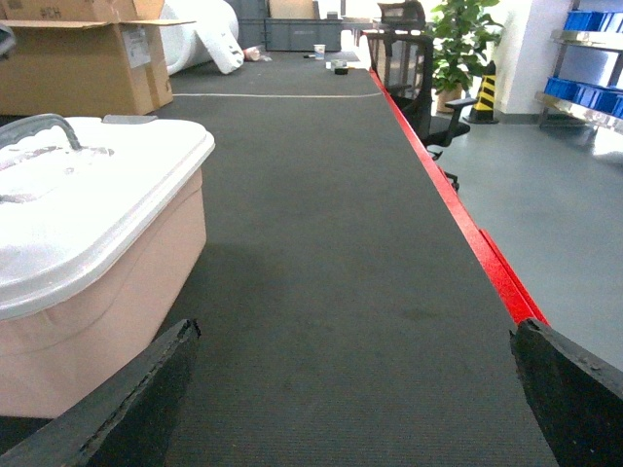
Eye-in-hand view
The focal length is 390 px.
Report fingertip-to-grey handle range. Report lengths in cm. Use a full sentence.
From the end effector fingertips to the grey handle it is 36.2 centimeters.
